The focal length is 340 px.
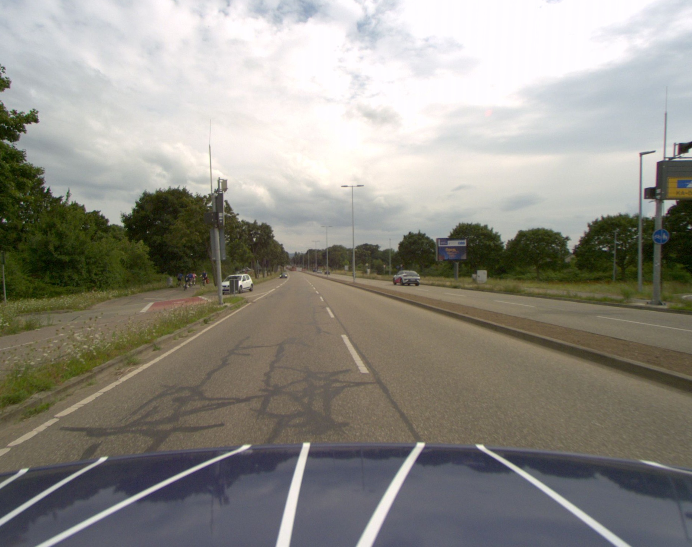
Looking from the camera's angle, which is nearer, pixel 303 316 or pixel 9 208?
pixel 303 316

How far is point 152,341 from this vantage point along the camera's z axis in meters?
6.57

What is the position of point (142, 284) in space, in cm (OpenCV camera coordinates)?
(-1913, 102, 2951)

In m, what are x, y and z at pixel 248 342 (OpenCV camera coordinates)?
(-2.35, 1.64, 7.76)

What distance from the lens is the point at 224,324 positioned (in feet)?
34.8

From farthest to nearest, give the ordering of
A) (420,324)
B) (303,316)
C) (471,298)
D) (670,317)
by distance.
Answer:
1. (471,298)
2. (670,317)
3. (303,316)
4. (420,324)

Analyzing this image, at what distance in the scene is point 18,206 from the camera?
1579 centimetres

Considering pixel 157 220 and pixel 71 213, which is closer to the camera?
pixel 71 213

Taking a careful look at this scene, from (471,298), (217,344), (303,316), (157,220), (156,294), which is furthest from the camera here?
(157,220)

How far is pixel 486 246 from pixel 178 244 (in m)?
58.5

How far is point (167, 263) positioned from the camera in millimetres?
37931

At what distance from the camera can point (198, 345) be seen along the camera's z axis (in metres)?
7.48

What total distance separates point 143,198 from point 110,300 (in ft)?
73.8

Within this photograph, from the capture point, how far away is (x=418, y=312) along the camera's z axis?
13699 millimetres

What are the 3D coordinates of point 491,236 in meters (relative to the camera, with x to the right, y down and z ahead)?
(27.97, -7.20, 70.33)

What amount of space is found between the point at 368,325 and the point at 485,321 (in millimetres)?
3402

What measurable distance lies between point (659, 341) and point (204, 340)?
35.7 ft

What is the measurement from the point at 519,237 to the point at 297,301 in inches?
2412

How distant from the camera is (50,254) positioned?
19.8 meters

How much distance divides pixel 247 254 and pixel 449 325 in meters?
37.1

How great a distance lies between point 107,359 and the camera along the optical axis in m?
5.32

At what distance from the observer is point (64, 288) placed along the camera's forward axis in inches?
813

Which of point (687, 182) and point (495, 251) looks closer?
point (687, 182)
